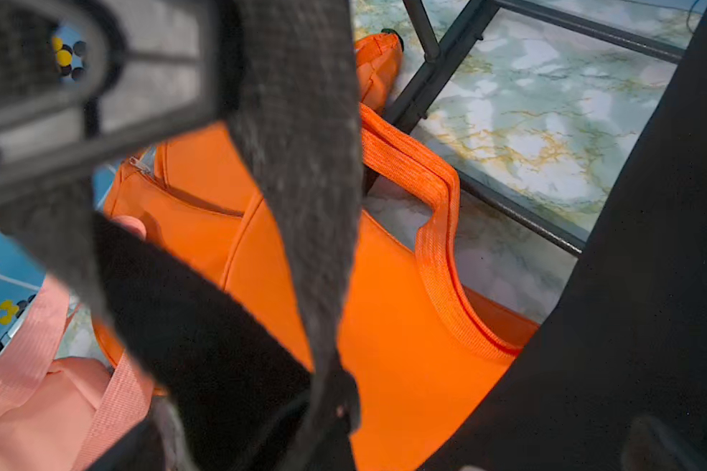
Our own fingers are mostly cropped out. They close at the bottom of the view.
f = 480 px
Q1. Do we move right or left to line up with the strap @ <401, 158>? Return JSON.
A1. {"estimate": "right"}

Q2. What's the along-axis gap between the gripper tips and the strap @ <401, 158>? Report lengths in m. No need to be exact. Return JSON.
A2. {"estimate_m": 0.32}

